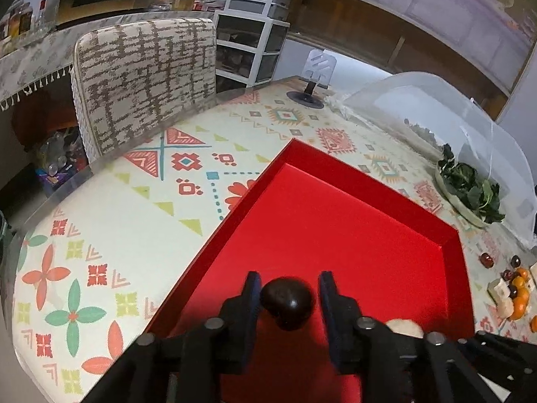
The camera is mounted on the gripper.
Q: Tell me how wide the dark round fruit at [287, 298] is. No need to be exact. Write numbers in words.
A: two centimetres
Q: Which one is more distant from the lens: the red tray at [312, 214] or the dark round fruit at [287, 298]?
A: the red tray
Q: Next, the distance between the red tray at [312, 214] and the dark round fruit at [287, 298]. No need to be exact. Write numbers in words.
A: twelve centimetres
